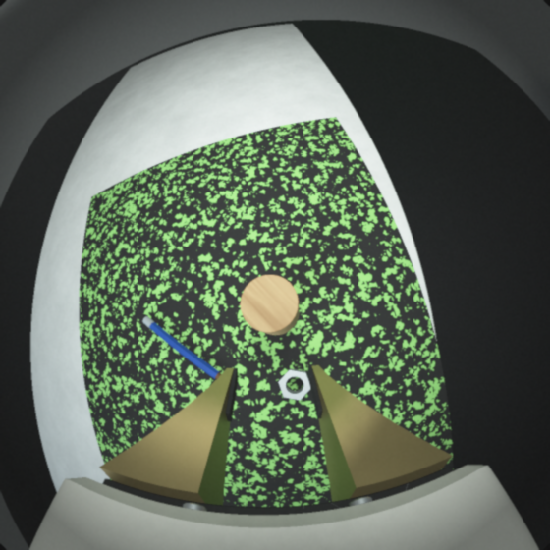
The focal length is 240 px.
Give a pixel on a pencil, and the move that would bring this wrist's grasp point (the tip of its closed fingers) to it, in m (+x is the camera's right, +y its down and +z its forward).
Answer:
[182, 349], offset (-0.093, 0.030, 0.117)

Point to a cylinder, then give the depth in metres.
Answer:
(270, 304), 0.181 metres

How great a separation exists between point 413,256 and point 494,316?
119.5 centimetres

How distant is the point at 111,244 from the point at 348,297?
0.315m

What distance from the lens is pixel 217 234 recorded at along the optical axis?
0.263m

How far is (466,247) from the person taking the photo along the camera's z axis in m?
0.980

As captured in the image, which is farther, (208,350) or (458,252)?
(458,252)

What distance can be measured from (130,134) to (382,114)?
165.2 centimetres

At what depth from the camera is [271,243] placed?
0.827 ft

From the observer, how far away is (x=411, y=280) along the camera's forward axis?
22.3cm

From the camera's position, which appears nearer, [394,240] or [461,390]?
[394,240]

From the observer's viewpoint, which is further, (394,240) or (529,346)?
(529,346)

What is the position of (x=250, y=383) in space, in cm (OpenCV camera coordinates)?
(-2.3, 10.4, 21.3)

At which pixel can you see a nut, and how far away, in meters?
(295, 393), 0.196 meters

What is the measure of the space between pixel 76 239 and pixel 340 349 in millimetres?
422

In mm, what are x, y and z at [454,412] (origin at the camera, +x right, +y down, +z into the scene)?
(840, 647, 764)

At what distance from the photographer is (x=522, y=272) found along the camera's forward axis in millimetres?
886

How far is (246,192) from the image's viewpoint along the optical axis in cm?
27.5

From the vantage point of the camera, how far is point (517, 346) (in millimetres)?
784

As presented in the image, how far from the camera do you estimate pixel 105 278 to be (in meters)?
0.267
